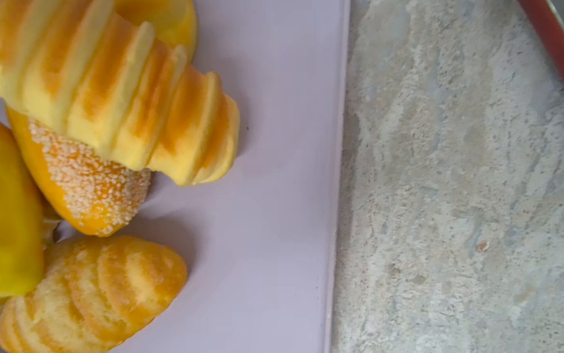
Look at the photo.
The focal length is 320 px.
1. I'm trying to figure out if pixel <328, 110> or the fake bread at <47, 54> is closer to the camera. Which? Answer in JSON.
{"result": "fake bread at <47, 54>"}
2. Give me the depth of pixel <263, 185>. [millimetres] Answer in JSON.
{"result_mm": 190}
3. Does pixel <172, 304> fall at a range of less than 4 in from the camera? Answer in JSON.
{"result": false}
